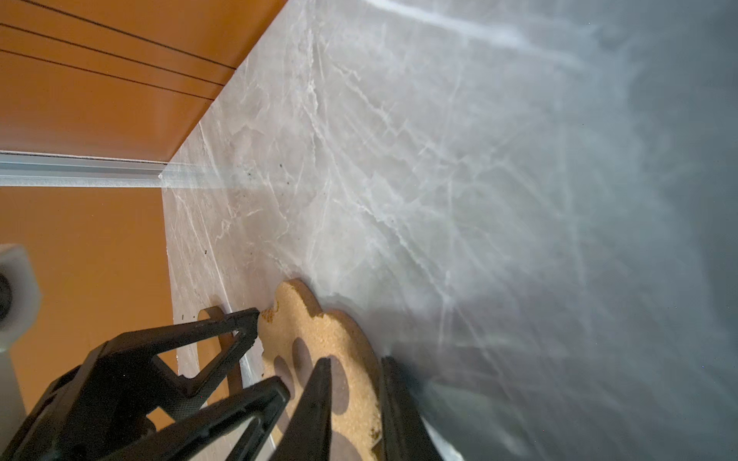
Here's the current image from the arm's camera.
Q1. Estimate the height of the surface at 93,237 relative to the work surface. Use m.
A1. 0.096

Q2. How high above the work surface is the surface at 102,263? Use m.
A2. 0.088

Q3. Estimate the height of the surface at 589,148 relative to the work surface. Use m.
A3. 0.000

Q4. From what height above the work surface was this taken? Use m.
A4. 0.072

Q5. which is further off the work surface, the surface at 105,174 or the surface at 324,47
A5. surface at 105,174

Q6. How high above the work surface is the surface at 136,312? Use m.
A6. 0.047

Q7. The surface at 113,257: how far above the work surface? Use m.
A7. 0.072

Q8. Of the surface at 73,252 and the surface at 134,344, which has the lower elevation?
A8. surface at 134,344

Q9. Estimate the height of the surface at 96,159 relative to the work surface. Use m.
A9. 0.083

